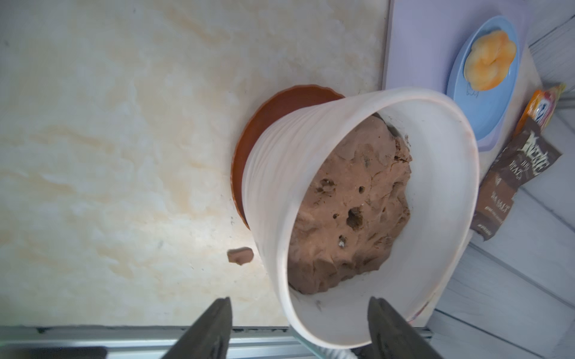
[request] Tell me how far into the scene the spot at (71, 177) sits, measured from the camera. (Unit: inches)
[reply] 7.7 inches.
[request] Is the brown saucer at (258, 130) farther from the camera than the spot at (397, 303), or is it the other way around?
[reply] The brown saucer at (258, 130).
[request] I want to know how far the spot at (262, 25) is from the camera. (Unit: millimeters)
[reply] 227 millimeters.
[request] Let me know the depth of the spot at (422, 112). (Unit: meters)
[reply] 0.161 meters.
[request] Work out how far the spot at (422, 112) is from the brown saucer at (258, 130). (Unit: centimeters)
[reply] 16.4 centimeters.
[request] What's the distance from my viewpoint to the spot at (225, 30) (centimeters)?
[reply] 21.4 centimeters.
